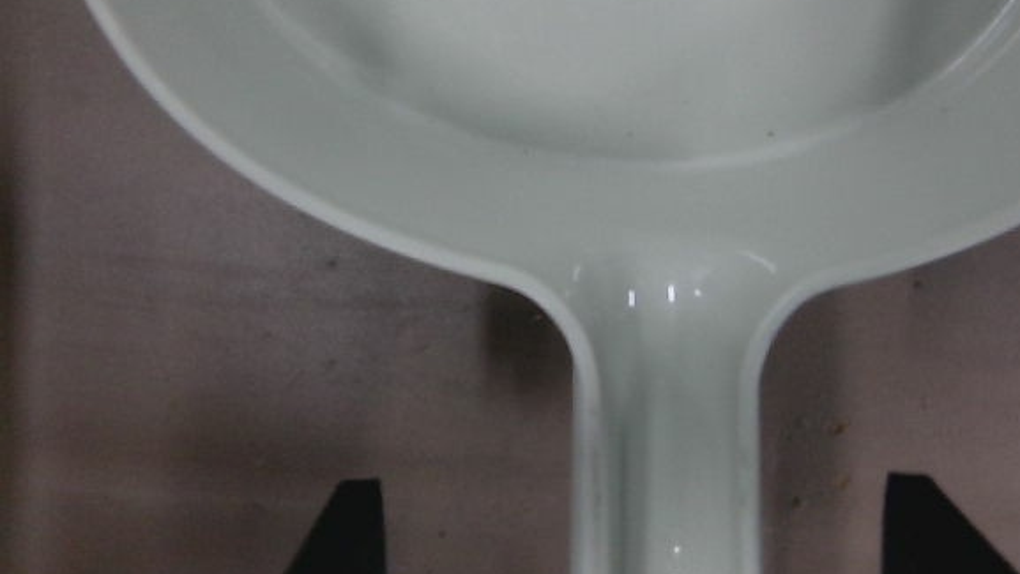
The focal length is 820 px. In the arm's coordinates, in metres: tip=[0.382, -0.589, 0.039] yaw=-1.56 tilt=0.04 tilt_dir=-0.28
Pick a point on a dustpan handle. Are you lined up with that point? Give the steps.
Dustpan handle: at (670, 483)
Going straight down, the gripper lands at: (629, 495)
Gap right in the image ≈ 0.005 m
Gap up in the image ≈ 0.014 m
Image right, in the arm's axes = (cos(yaw), sin(yaw)) = (cos(-1.56), sin(-1.56)) = (0.011, -1.000)
Image up, in the arm's axes = (-sin(yaw), cos(yaw)) = (1.000, 0.011)
Move = gap right × image right + gap up × image up = 0.005 × (0.011, -1.000) + 0.014 × (1.000, 0.011) = (0.014, -0.005) m
Goal = tip + move = (0.382, -0.589) + (0.014, -0.005) = (0.396, -0.594) m
Length of the move = √(0.014² + (-0.005)²) = 0.015 m
Lined up (within 0.02 m)? 0.015 < 0.02, so yes
